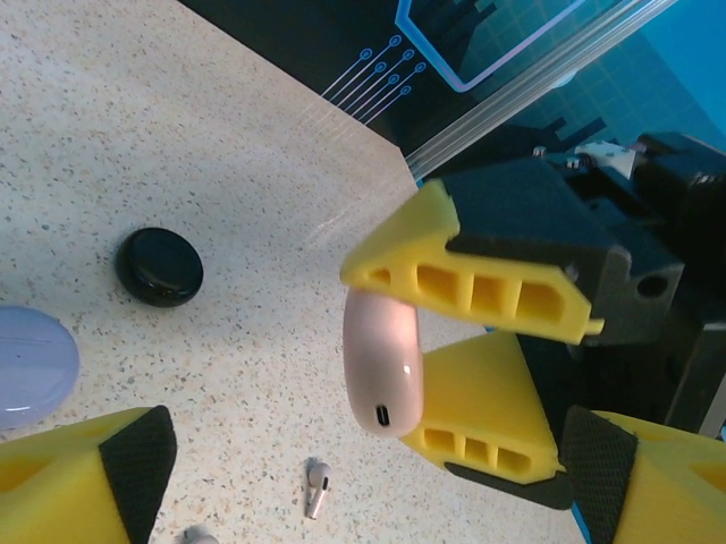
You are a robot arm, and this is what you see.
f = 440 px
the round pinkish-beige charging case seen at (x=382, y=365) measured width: 21 mm
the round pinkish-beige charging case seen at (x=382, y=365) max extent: 40 mm
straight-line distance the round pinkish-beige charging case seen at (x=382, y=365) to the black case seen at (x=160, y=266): 177 mm
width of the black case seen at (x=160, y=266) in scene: 47 mm
